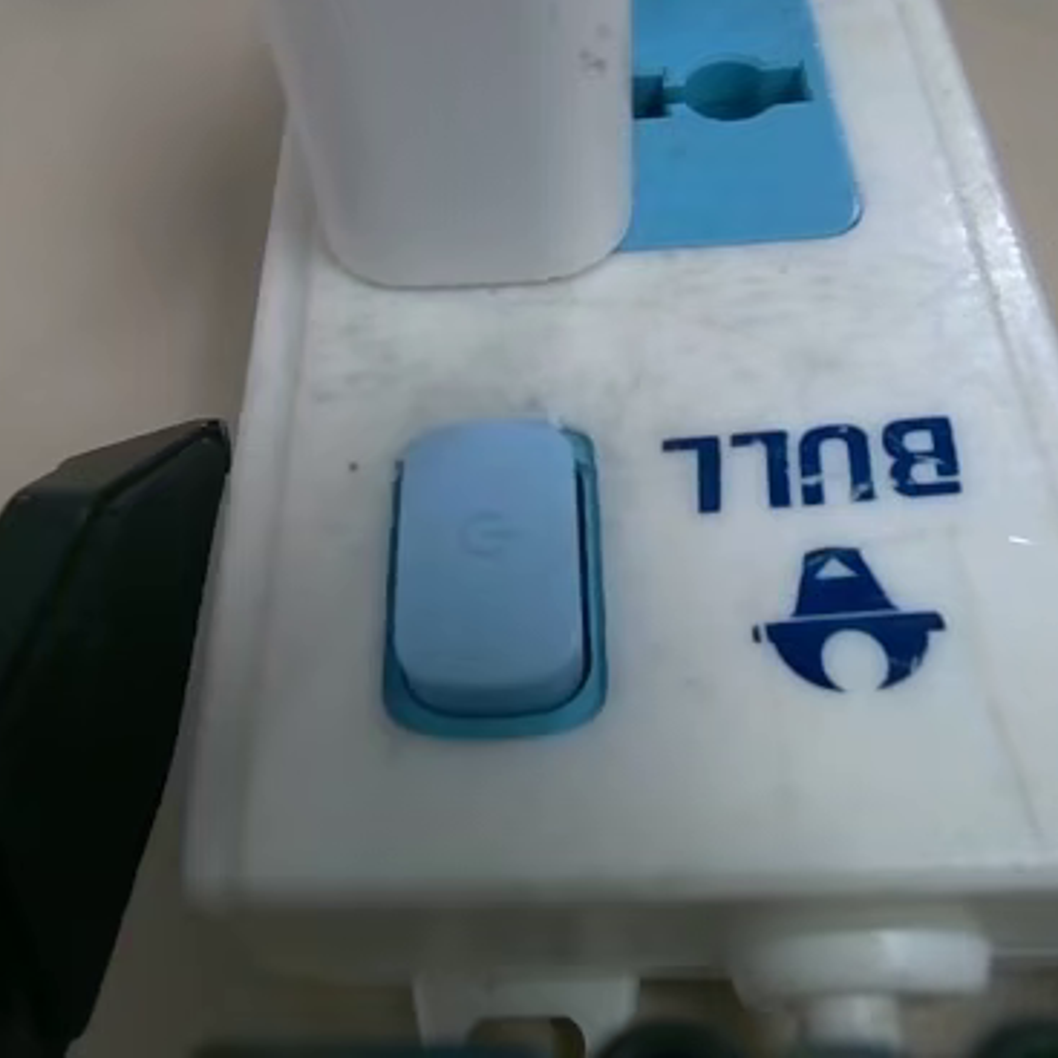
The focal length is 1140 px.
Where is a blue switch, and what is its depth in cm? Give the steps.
Pixel: (491, 589)
Opposite edges: (494, 422), (494, 736)
Span in the image = 736 - 422 = 314 px
Real span ≈ 2.0 cm
Distance = focal length · real span / span in the image = 1140 · 2.0 / 314 = 7.3 cm
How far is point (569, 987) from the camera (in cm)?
7.3
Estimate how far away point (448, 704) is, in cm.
6.8
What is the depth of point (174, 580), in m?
0.084
